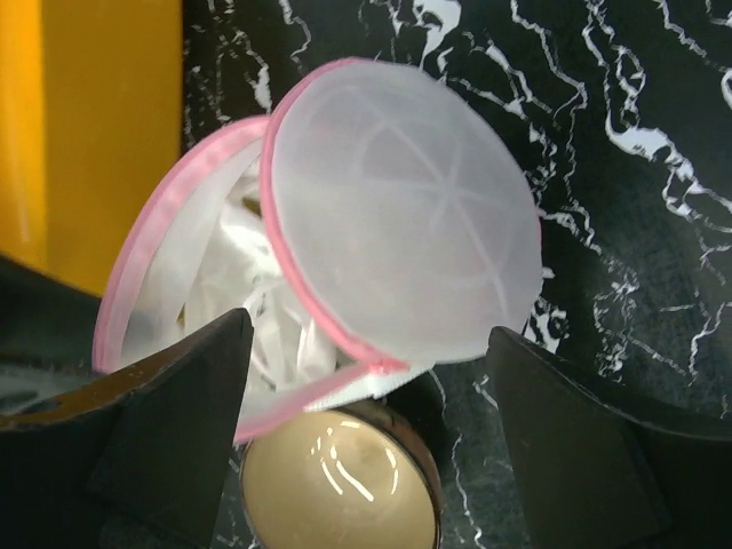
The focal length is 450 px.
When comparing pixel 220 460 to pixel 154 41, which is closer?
pixel 220 460

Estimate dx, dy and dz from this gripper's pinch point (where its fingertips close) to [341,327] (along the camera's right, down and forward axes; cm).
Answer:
(-1.0, 0.0, 2.9)

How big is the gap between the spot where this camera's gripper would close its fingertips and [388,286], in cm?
4.3

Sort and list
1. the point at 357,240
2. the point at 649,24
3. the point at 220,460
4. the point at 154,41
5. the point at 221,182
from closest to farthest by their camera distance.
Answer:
the point at 220,460
the point at 357,240
the point at 221,182
the point at 649,24
the point at 154,41

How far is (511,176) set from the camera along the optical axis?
232 mm

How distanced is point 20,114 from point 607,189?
464mm

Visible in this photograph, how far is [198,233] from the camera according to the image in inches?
8.32

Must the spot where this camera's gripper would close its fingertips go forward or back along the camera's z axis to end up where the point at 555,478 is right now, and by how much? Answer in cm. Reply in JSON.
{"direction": "back", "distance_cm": 5.4}

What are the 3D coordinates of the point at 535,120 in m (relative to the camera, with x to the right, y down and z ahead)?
(0.096, -0.092, 0.259)

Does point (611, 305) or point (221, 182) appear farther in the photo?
point (611, 305)

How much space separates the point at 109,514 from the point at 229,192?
6.64 inches

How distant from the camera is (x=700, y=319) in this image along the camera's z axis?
24.6 centimetres

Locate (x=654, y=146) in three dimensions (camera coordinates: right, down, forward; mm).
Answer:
(155, -72, 241)

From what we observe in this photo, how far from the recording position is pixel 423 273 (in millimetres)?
194

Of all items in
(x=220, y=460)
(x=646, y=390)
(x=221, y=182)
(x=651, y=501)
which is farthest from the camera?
(x=646, y=390)

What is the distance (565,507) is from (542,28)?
254 millimetres

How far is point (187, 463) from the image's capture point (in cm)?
9.9

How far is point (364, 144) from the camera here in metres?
0.193

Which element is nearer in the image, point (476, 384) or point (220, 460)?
point (220, 460)

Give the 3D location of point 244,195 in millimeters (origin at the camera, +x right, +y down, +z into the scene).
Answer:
(-62, -42, 221)

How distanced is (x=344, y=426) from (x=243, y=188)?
0.173m

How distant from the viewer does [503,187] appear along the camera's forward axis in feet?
0.738

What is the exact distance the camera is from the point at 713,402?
250 millimetres

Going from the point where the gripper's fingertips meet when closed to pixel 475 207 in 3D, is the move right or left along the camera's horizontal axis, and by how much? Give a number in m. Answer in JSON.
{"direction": "right", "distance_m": 0.051}

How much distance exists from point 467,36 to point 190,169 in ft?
0.589

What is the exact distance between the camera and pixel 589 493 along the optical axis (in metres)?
0.080

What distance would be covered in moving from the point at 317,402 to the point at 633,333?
0.616ft
